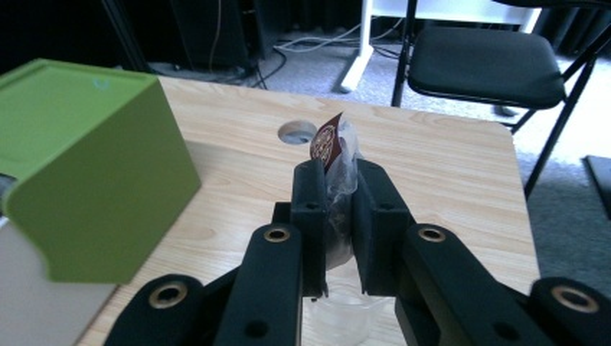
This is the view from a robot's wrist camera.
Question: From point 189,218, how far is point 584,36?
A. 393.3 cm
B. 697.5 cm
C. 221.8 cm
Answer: C.

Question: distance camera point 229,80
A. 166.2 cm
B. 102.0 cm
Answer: A.

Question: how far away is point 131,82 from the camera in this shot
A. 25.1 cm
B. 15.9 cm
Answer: A.

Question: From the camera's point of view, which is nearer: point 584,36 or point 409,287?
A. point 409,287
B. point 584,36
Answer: A.

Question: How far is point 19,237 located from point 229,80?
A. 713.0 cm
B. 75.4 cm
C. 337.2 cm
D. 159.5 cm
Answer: D.

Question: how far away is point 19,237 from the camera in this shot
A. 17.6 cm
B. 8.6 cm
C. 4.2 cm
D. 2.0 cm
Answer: A.

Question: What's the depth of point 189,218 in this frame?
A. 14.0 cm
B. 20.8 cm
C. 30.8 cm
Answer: C.

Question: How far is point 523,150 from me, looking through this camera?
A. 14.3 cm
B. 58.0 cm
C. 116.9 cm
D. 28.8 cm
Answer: C.

